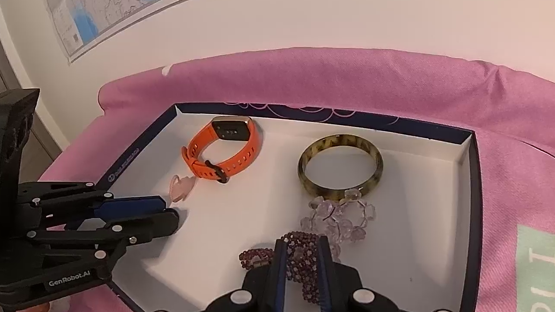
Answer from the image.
Prompt: So how far away from us is the pink cloth at (382, 83) in this picture?
[A] 0.916 metres [B] 0.245 metres [C] 0.474 metres
Response: [B]

Prompt: What width must the gripper clear to close on the orange watch at (228, 127)?
[A] 0.130 metres [B] 0.066 metres
Response: [B]

Prompt: Camera-to-orange watch at (228, 127) range?
[A] 0.543 metres [B] 0.355 metres [C] 0.830 metres [D] 0.232 metres
Response: [D]

Prompt: From the orange watch at (228, 127), how far is the pink cloth at (382, 83)?
[A] 0.095 metres [B] 0.035 metres [C] 0.057 metres [D] 0.157 metres
Response: [D]

